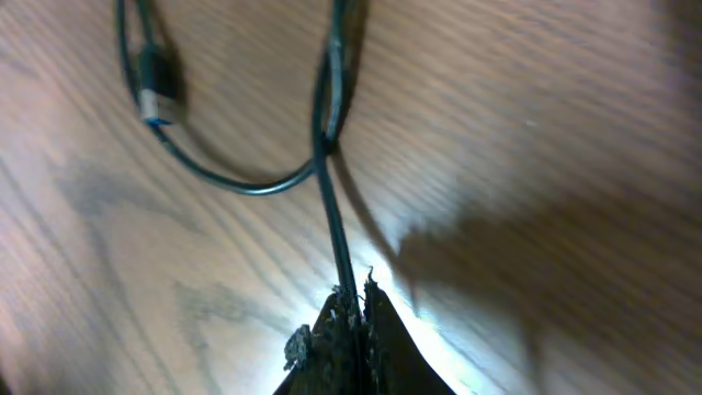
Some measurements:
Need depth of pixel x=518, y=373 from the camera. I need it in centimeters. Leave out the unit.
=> 10.2
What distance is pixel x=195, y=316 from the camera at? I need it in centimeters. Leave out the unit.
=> 15.6
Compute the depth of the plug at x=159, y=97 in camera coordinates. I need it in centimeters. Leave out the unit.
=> 14.9
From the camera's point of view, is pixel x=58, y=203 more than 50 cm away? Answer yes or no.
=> No.
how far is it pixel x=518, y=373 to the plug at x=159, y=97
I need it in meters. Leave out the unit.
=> 0.165
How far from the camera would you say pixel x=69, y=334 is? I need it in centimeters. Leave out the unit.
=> 19.7
